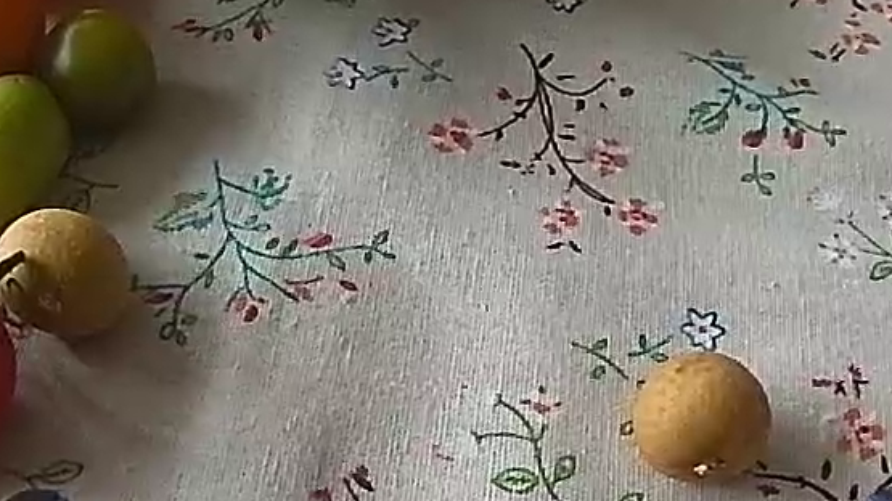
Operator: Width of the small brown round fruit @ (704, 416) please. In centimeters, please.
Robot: 2.5
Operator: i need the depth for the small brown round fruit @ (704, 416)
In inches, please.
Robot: 8.2
